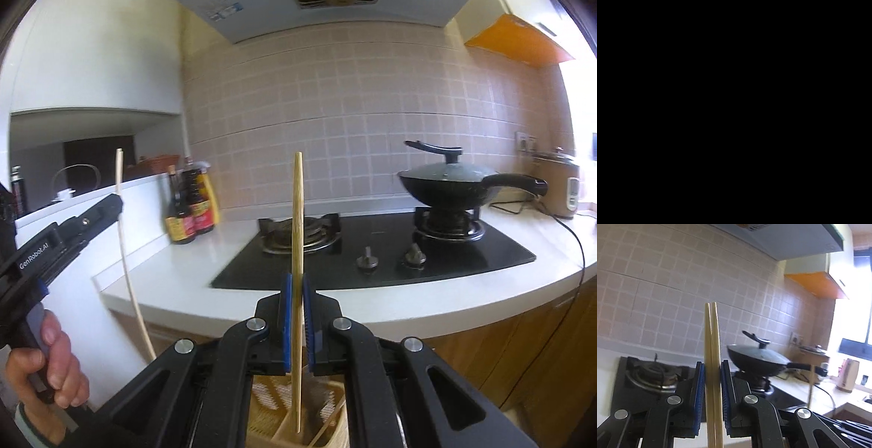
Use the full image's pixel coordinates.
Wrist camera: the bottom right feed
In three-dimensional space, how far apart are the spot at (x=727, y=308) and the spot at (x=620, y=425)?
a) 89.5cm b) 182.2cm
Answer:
a) 89.5cm
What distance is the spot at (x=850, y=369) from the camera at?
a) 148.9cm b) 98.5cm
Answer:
b) 98.5cm
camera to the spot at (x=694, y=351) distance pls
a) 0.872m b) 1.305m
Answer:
a) 0.872m
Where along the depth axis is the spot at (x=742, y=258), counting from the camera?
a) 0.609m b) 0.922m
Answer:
b) 0.922m
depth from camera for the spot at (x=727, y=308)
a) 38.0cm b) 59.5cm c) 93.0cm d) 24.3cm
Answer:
c) 93.0cm
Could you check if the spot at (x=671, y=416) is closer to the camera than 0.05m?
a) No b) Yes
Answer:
a) No
